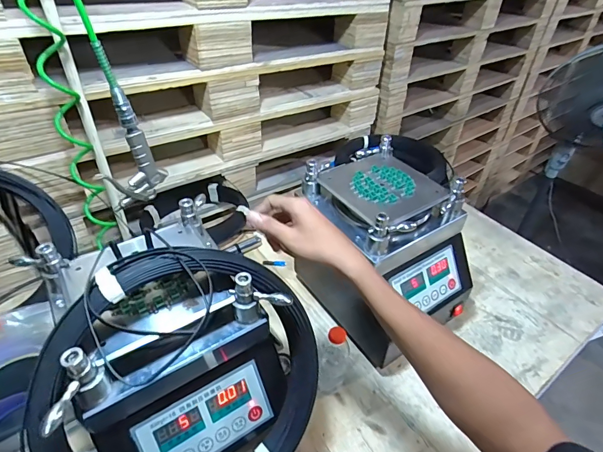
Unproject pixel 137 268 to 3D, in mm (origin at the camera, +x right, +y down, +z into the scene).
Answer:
(-171, 44, 400)

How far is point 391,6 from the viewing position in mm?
1062

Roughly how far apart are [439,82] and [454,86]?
0.07m

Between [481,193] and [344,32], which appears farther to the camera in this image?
[481,193]

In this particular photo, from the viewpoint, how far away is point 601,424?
1.27 meters

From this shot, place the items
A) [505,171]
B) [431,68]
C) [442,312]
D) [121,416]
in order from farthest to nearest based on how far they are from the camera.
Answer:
[505,171] > [431,68] > [442,312] > [121,416]

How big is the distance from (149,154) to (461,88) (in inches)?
50.24

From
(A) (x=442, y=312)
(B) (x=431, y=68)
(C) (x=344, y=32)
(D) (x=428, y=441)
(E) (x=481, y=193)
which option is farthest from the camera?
(E) (x=481, y=193)

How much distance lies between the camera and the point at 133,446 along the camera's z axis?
0.42m

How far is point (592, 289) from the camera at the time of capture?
31.22 inches

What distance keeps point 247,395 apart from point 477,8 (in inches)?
55.76

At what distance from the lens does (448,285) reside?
648 mm

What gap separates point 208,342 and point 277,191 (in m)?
0.80

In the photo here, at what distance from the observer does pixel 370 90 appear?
45.71 inches

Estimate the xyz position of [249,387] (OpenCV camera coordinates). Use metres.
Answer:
(-0.066, 0.206, 0.483)

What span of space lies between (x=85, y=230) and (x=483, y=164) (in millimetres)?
1797

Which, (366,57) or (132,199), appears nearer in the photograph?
(132,199)

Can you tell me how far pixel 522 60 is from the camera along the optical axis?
1548 mm

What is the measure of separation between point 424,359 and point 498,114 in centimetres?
166.8

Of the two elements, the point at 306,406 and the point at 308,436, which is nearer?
the point at 306,406

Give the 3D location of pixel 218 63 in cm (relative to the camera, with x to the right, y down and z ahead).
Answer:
(-19.2, -37.6, 87.9)

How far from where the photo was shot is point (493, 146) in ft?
5.99

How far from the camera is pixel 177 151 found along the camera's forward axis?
105.4 centimetres
